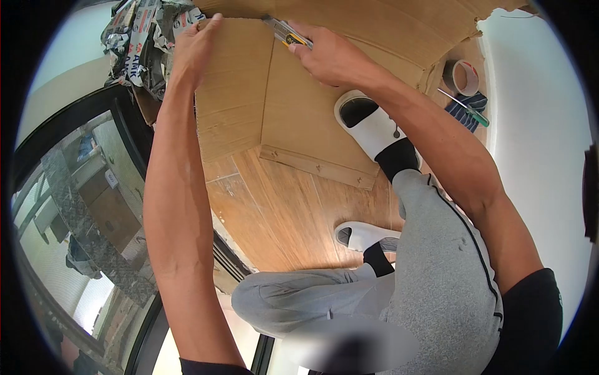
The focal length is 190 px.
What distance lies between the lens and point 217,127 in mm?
345

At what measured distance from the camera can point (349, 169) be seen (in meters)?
0.474

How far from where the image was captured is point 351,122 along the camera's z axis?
36.5 cm

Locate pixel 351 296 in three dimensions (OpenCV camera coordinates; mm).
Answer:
(99, 219, 360)

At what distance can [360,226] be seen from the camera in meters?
0.550

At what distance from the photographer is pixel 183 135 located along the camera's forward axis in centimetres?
18.0

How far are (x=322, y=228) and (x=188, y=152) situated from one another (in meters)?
0.504

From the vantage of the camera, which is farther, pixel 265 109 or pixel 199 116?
pixel 265 109

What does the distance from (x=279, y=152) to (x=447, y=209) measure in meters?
0.394

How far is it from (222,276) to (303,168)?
4.133 ft

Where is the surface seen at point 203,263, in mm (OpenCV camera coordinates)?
(-109, 75, 175)

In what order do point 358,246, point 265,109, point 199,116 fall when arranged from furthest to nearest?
point 358,246, point 265,109, point 199,116

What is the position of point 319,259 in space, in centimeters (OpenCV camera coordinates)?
(5.8, 26.3, 73.4)

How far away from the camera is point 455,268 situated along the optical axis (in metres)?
0.107

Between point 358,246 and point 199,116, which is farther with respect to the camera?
point 358,246

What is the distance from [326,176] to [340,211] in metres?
0.141

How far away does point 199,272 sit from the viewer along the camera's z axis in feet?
0.543

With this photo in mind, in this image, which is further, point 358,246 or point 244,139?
point 358,246

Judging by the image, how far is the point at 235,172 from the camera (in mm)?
540

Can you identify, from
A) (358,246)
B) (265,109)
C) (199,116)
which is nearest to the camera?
(199,116)

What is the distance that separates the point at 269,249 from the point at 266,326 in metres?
0.416

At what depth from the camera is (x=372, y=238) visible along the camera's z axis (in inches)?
21.30

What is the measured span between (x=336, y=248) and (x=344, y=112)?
1.604 ft
